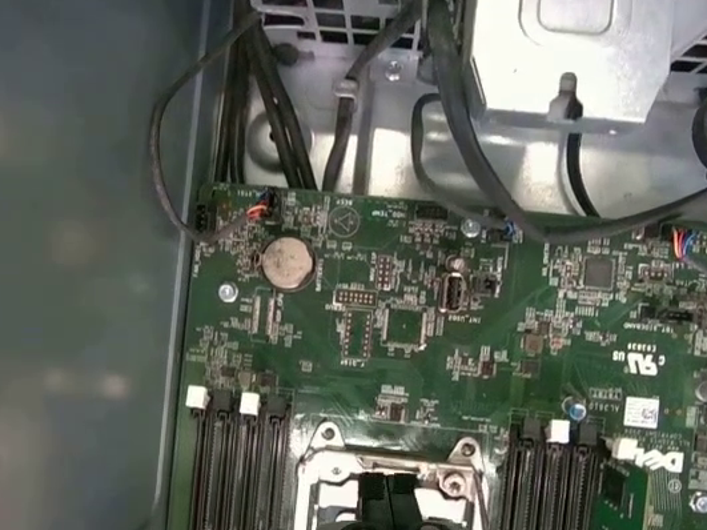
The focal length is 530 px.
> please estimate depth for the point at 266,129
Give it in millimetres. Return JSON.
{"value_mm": 231}
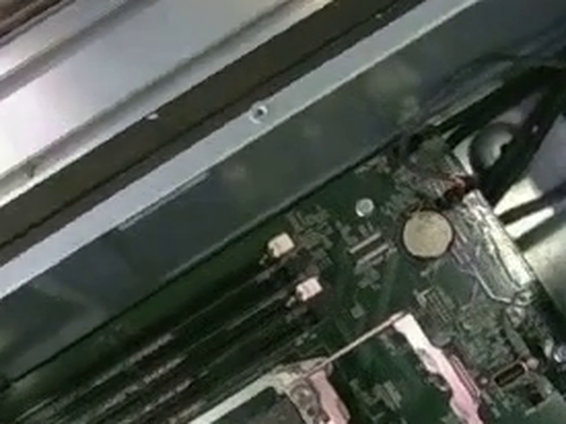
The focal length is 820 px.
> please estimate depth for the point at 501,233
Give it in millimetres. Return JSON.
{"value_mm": 345}
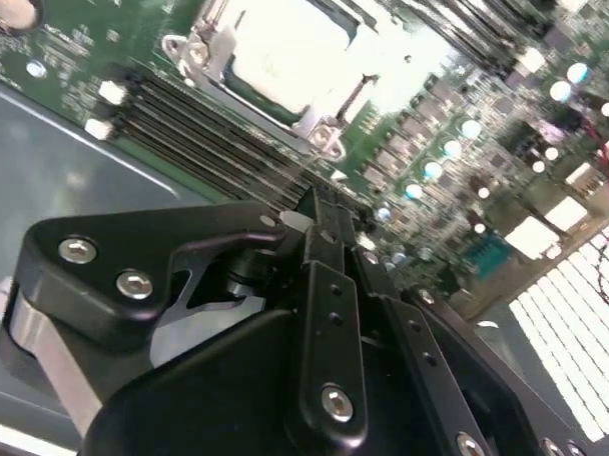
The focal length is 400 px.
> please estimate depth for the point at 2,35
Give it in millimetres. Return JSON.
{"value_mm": 182}
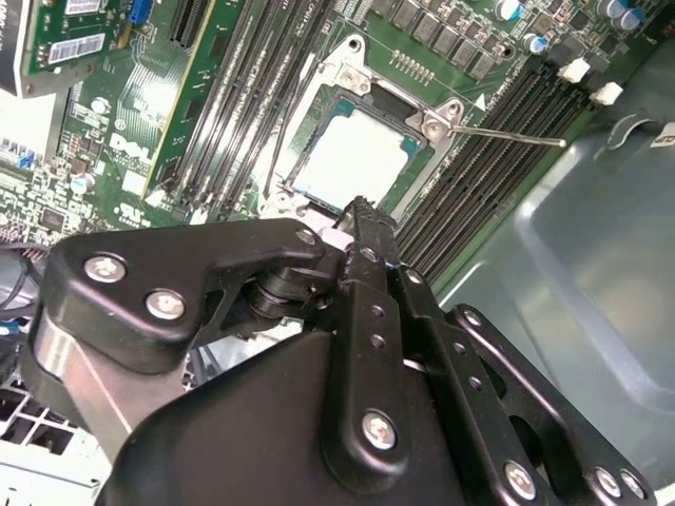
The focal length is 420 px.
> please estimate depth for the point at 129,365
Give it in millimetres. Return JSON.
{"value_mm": 66}
